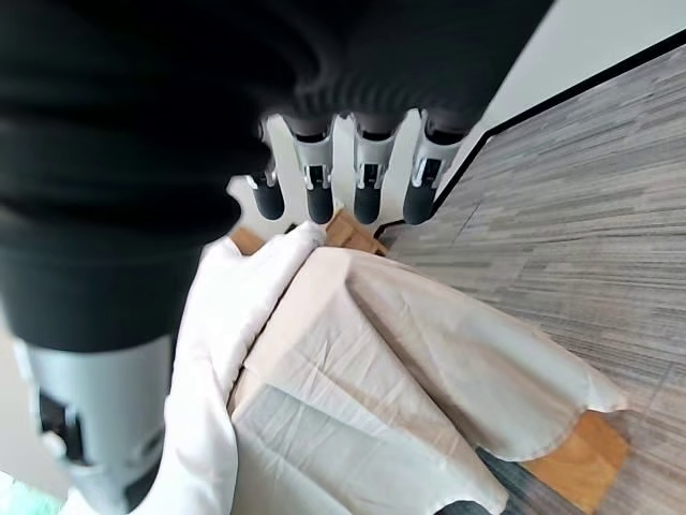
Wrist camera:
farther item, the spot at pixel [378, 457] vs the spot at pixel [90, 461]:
the spot at pixel [378, 457]
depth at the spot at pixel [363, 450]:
405 millimeters
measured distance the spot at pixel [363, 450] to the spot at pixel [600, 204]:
872 millimeters
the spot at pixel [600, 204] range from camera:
851 millimeters
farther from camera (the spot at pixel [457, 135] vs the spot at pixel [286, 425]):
the spot at pixel [286, 425]
